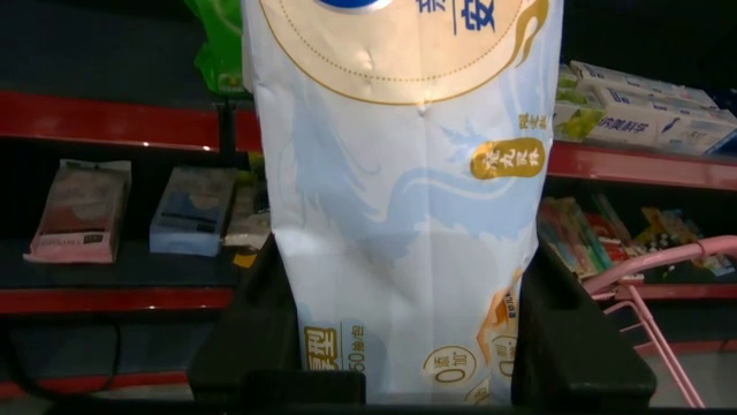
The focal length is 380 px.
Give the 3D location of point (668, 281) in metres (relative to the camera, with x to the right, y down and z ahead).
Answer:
(0.699, 0.170, 0.869)

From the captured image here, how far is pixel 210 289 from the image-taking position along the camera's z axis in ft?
2.251

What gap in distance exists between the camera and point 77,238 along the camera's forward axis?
2.106 ft

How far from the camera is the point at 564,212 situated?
3.026ft

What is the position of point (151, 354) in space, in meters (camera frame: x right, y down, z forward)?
(-0.526, 0.365, 0.950)

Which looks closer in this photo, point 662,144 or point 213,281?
point 662,144

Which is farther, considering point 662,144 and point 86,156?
point 86,156

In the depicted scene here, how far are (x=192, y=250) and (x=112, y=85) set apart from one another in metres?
0.392

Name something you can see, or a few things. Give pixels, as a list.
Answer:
- tall white-and-blue pack [403, 173]

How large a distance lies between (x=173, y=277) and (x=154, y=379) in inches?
17.39

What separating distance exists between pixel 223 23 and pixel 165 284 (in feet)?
1.698

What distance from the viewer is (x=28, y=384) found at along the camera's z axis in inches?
33.99

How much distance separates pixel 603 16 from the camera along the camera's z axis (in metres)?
0.673

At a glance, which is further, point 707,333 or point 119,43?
point 707,333

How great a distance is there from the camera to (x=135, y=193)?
28.86 inches

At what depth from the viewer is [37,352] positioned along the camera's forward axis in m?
0.891

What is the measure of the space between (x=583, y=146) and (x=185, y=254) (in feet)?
2.148

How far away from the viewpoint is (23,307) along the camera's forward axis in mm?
626
